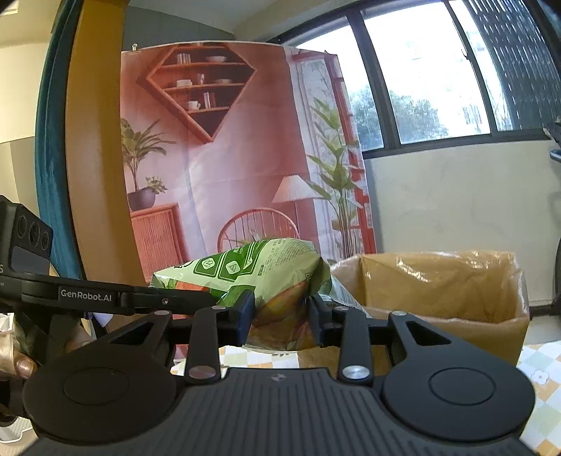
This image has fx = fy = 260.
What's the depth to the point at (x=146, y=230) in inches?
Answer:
38.9 inches
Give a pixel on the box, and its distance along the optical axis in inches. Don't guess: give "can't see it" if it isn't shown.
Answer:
(x=438, y=288), 13.9 inches
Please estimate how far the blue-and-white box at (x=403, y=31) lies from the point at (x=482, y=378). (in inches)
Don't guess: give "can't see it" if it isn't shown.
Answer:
can't see it
